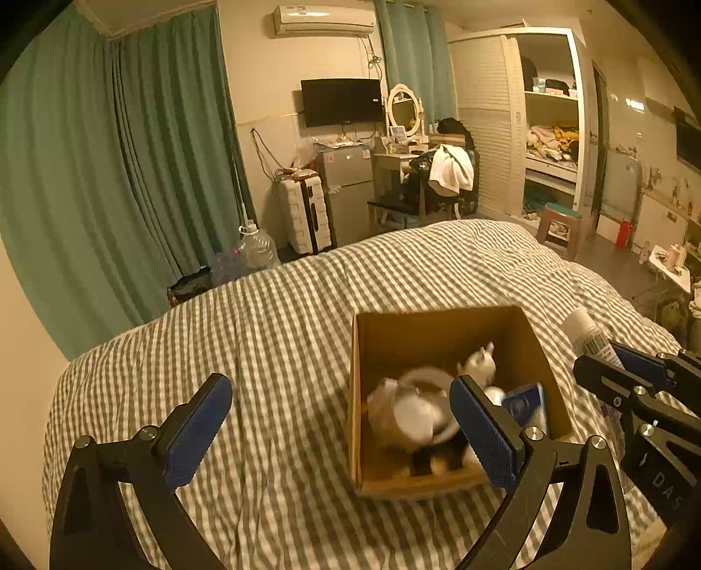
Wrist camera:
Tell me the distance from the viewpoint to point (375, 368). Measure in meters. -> 0.357m.
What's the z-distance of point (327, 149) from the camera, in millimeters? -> 1793mm.
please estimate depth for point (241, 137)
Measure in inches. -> 69.5in.
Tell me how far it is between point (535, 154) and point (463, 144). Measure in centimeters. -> 75.1cm.
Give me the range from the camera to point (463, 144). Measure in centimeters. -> 204.8cm.
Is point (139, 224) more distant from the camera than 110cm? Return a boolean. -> True
